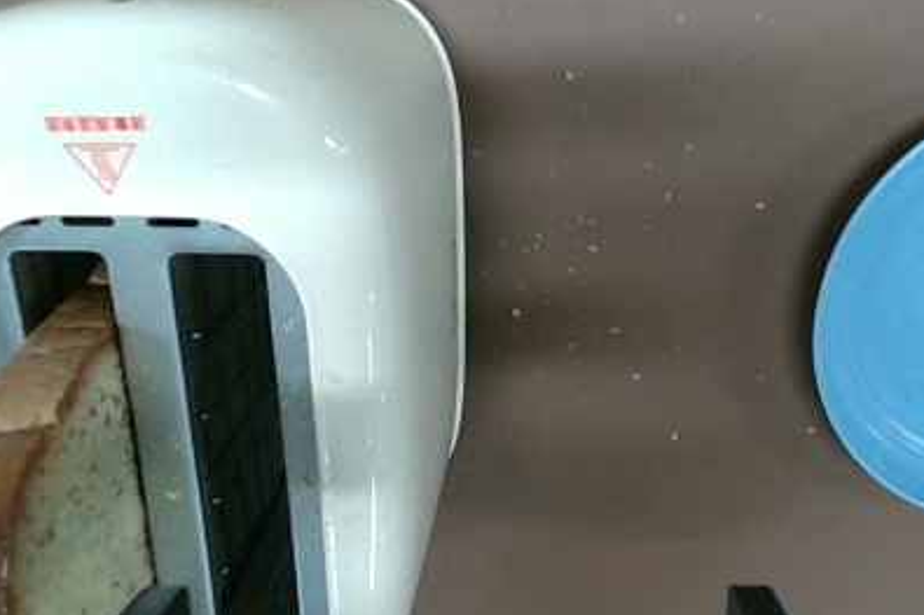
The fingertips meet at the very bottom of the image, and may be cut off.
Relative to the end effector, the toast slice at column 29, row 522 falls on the left.
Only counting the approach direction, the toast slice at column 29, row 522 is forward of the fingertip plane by 31 mm.
